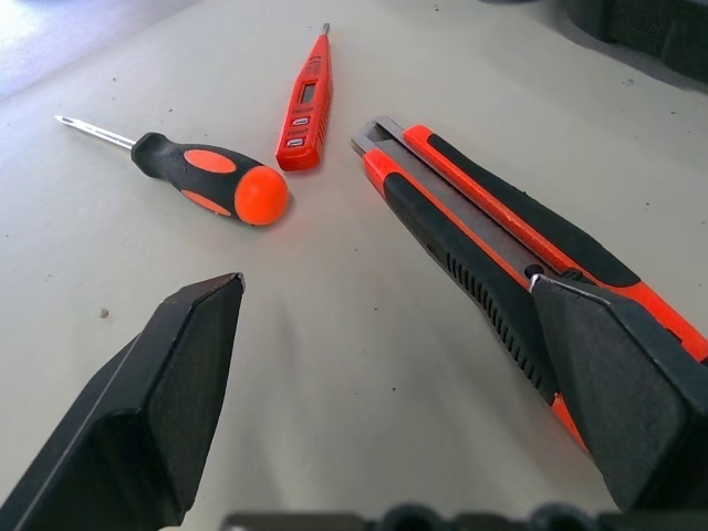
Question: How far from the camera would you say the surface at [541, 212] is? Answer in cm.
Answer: It's roughly 12.9 cm from the lens.

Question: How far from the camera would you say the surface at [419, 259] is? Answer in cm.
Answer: It's roughly 14.2 cm from the lens.

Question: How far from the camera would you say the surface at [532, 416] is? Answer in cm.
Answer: It's roughly 10.7 cm from the lens.

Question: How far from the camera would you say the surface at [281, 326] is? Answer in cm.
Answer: It's roughly 13.5 cm from the lens.

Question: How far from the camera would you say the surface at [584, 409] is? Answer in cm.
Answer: It's roughly 8.0 cm from the lens.

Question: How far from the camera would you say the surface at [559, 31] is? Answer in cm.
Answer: It's roughly 20.1 cm from the lens.

